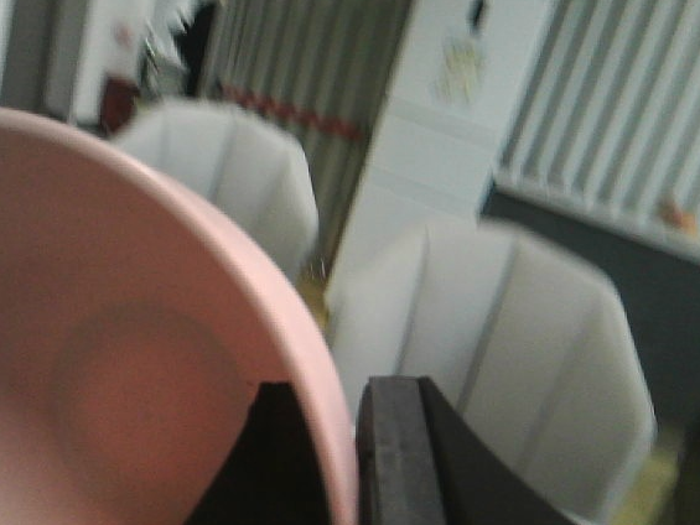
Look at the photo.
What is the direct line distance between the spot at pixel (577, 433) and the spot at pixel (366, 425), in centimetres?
Looks like 104.7 centimetres.
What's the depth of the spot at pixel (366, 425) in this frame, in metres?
Somewhere near 0.101 metres.
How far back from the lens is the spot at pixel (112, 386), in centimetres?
I'd say 15.1 centimetres.
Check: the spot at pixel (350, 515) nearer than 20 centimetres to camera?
Yes
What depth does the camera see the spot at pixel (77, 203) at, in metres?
The camera is 0.127 metres from the spot at pixel (77, 203).
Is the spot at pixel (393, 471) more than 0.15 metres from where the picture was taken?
No
